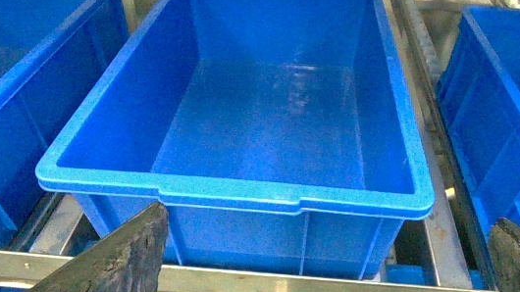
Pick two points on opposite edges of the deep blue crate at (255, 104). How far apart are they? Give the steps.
Real size ~ 35.0 cm
Opposite edges: (76, 112), (418, 134)
Size in the image = sqrt((418 - 76)**2 + (134 - 112)**2) = 343 px
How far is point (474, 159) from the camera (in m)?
0.55
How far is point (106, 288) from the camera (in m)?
0.07
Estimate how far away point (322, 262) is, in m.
0.42
